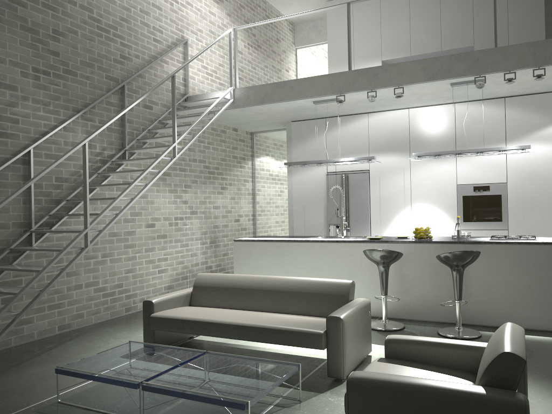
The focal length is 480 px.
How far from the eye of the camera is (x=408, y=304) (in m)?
5.87

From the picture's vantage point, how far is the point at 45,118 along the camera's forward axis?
5506 millimetres

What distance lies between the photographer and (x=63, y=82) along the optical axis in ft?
18.8

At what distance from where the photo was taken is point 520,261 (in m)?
5.31

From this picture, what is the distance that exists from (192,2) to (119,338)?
5645 mm

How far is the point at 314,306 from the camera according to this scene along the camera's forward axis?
4.55 meters

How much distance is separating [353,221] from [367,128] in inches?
62.1

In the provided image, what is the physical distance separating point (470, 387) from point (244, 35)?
28.5 feet

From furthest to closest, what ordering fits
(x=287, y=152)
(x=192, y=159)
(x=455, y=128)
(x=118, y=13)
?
(x=287, y=152) > (x=192, y=159) > (x=455, y=128) > (x=118, y=13)

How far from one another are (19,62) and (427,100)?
5477 mm

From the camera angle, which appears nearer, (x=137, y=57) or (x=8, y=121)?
(x=8, y=121)

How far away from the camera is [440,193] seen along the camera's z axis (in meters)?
7.51

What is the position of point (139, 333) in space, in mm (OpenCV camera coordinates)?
(-1579, 1467, 5524)

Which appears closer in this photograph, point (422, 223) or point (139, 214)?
point (139, 214)

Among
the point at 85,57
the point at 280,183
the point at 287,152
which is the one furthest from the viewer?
the point at 280,183

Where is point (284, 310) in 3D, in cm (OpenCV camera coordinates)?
(8, 101, 468)

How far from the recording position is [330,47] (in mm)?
10572

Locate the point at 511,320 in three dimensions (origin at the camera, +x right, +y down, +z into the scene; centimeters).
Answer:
(264, 127, 536)

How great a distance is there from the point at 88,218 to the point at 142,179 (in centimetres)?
210

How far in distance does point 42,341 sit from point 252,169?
545 cm

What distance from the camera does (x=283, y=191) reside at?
946cm

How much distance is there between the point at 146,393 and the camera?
146 inches

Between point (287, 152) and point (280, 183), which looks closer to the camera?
point (287, 152)
